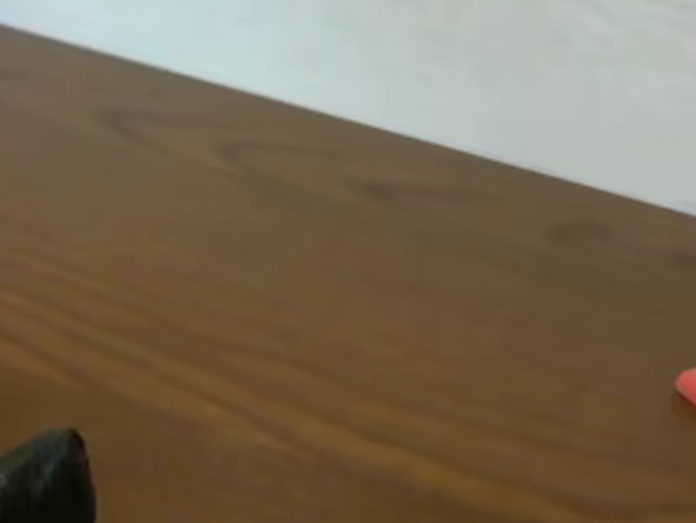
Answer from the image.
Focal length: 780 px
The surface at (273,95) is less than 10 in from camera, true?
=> no
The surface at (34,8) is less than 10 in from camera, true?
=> no
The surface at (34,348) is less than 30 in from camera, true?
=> yes
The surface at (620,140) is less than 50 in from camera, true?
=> yes
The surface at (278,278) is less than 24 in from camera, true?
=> yes
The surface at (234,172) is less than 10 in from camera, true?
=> no
